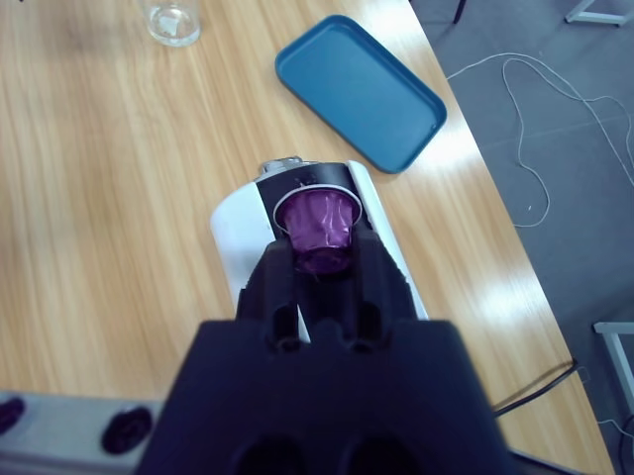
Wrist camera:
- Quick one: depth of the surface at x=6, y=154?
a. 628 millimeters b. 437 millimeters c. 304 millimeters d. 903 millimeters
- c
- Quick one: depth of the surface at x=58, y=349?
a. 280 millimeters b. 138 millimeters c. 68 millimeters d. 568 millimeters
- a
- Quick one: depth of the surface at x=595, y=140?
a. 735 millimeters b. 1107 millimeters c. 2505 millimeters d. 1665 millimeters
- d
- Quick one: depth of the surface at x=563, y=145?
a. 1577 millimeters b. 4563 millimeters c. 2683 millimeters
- a
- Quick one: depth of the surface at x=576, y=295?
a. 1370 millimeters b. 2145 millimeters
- a
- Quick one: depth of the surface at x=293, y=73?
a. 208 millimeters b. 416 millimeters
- b
